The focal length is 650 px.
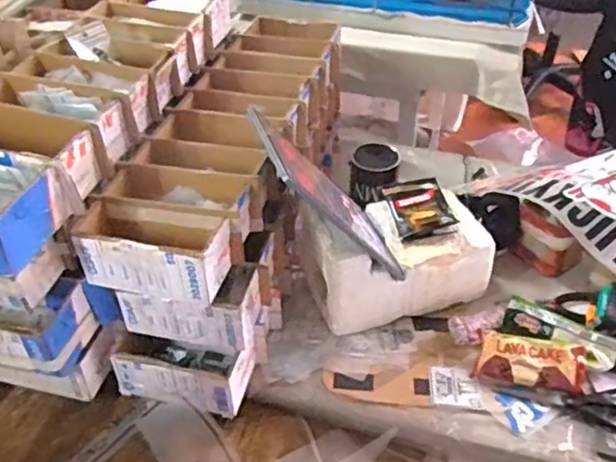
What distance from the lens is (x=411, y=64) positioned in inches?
50.19

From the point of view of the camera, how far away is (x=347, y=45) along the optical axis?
127.1 centimetres

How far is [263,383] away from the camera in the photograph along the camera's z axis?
833mm

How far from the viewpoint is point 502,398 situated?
0.808 metres

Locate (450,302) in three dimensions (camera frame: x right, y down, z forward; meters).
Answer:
(0.197, 0.098, 0.894)

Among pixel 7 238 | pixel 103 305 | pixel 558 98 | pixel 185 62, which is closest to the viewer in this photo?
pixel 7 238

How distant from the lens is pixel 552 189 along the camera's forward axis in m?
0.958

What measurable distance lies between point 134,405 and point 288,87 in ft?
1.707

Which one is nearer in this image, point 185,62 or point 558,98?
point 185,62

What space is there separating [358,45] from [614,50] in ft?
1.882

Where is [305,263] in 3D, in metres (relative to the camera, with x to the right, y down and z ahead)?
(-0.004, 0.047, 0.955)

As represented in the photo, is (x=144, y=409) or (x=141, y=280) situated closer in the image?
(x=141, y=280)

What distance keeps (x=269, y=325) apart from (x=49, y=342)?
287 millimetres

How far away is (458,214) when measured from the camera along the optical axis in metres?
0.900

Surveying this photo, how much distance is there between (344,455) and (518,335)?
0.901ft

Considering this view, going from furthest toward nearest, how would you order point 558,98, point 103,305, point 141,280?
point 558,98
point 103,305
point 141,280

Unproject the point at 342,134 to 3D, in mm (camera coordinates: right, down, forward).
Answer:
(106, -299, 2005)

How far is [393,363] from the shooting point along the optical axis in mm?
850

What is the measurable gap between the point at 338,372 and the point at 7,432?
0.427 metres

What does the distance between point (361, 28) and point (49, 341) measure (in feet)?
2.883

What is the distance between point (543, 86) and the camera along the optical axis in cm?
270.7

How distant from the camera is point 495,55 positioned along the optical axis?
1.226 meters

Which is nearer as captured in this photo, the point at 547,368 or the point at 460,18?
the point at 547,368
